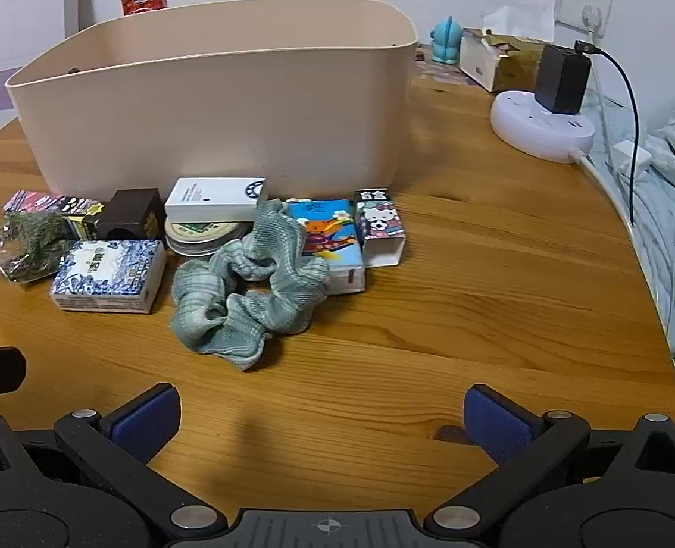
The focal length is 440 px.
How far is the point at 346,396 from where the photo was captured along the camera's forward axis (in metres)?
0.207

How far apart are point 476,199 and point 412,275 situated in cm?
10.6

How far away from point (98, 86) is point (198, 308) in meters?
0.152

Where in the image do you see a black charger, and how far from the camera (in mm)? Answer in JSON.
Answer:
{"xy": [555, 105], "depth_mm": 396}

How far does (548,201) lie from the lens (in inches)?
13.29

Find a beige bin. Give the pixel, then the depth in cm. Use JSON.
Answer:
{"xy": [213, 105], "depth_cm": 24.2}

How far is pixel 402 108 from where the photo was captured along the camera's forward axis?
27.2 centimetres

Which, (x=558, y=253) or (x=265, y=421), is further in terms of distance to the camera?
(x=558, y=253)

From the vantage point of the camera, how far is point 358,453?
186mm

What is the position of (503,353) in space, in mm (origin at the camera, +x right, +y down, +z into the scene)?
(90, 43, 227)

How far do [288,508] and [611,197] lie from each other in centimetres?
35.2

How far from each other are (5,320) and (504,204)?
14.59 inches

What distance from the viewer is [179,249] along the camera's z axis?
0.853 feet

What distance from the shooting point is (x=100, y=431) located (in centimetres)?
8.5

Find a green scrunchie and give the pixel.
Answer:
[248,290]

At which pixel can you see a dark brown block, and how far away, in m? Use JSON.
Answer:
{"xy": [131, 219], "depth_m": 0.253}

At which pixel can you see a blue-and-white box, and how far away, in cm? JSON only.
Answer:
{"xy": [109, 274], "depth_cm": 23.2}

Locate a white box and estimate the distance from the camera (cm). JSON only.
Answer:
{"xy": [216, 200], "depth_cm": 25.8}

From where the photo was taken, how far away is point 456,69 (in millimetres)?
572

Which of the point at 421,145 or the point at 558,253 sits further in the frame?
the point at 421,145

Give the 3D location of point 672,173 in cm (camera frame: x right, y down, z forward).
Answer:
(47.9, -14.7, 49.0)

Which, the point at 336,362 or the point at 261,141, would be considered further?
the point at 261,141

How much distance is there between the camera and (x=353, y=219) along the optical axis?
0.879 feet
